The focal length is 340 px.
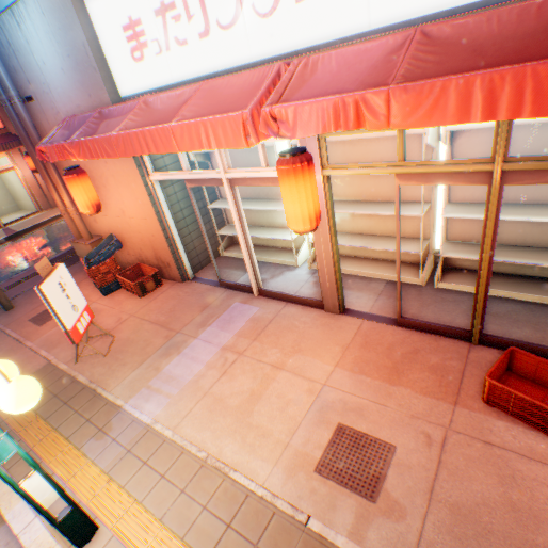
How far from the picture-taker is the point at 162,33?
4.96m

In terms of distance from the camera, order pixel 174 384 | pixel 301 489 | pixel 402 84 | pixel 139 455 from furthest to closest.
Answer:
pixel 174 384, pixel 139 455, pixel 301 489, pixel 402 84

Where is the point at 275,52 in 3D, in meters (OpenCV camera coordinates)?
(0.02, -2.72, 4.23)

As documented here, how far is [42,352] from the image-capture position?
261 inches

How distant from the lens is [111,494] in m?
3.88

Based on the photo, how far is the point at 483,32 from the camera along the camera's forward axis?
273cm

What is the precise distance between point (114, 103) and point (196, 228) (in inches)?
116

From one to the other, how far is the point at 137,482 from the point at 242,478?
1286 millimetres

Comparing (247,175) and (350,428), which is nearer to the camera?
(350,428)

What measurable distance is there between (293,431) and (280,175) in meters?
3.06

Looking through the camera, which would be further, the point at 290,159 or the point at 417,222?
the point at 417,222

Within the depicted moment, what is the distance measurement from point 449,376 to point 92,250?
837cm

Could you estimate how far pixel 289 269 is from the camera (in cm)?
750

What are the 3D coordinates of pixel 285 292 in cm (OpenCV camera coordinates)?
(21, 36, 650)

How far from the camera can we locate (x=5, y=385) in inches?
99.5

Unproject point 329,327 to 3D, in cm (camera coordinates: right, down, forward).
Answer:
(92, 89, 560)

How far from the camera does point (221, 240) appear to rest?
28.7 feet

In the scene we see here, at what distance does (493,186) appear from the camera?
362cm

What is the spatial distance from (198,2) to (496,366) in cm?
579

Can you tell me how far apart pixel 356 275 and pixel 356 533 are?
4416 mm

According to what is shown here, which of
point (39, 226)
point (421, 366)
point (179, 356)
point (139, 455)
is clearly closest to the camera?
point (139, 455)

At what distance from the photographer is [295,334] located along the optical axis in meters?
5.63
